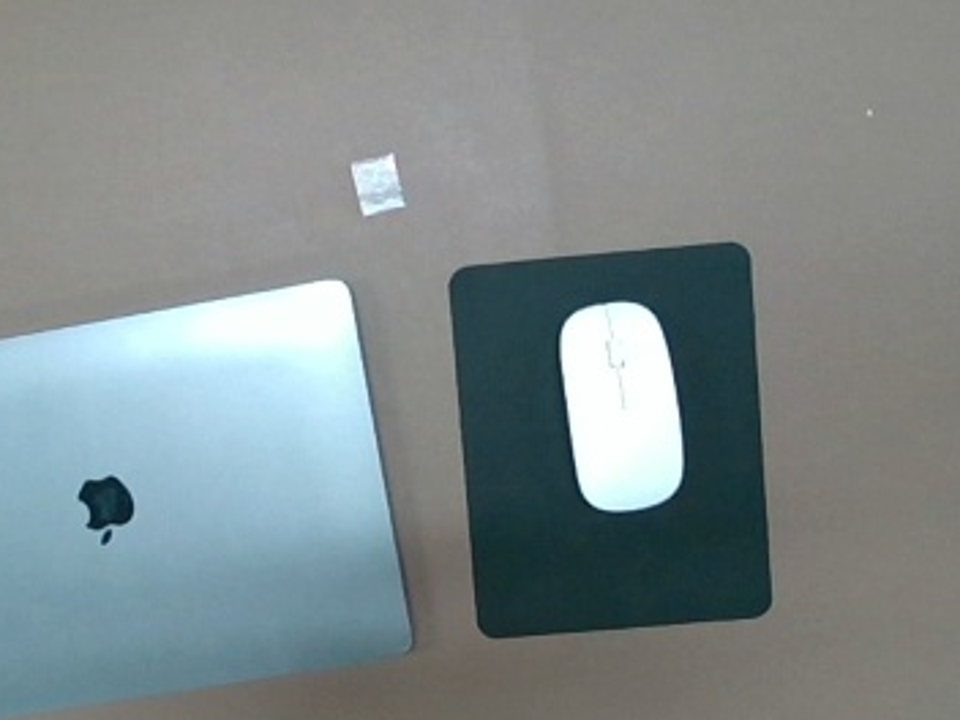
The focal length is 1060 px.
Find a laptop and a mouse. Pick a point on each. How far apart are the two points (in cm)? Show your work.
Laptop: pixel (115, 503), depth ≈ 58.5 cm
Mouse: pixel (625, 405), depth ≈ 57.7 cm
Difference in the image plane ≈ 28.5 cm
Depth difference = 58.5 − 57.7 = 0.8 cm
Distance = √(difference in the image plane² + depth difference²) = √(28.5² + 0.8²) = 28.5 cm
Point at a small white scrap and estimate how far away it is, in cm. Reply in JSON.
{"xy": [377, 186], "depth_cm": 57.6}
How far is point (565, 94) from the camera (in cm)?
56.8
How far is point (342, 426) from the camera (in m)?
0.576
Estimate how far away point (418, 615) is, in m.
0.593
